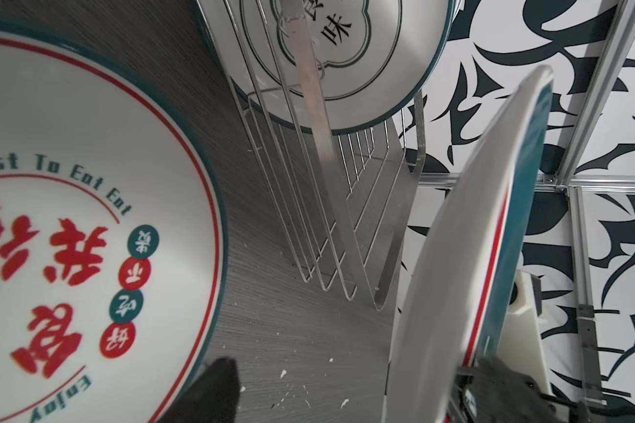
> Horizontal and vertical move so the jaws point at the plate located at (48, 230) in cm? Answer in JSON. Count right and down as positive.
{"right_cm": -13.7, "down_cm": -0.6}
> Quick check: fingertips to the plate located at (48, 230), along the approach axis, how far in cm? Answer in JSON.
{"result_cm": 6.6}
